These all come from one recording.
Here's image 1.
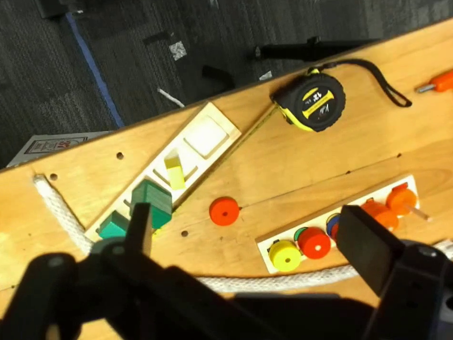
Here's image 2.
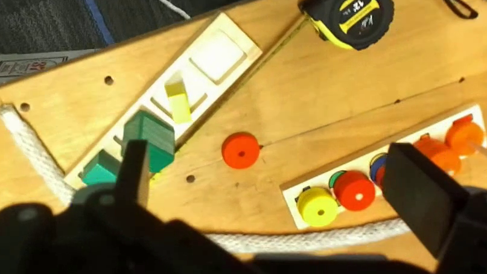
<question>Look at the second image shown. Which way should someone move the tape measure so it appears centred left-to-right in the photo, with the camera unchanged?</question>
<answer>left</answer>
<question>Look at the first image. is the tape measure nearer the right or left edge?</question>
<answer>right</answer>
